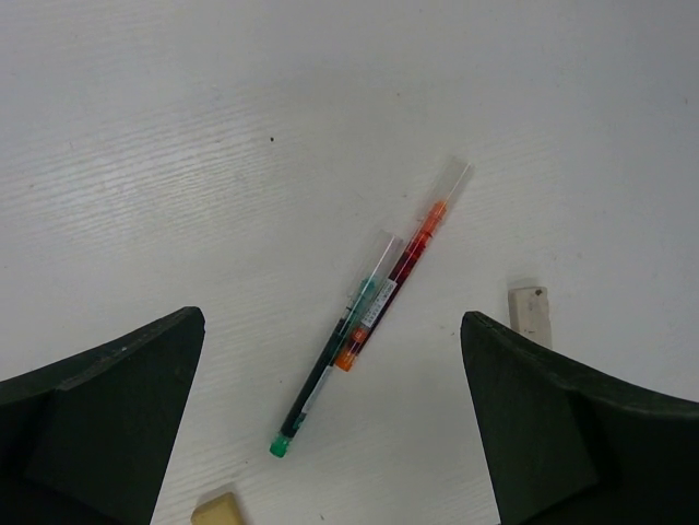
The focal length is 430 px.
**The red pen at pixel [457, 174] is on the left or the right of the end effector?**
Right.

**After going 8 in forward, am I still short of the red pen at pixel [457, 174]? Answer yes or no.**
No.

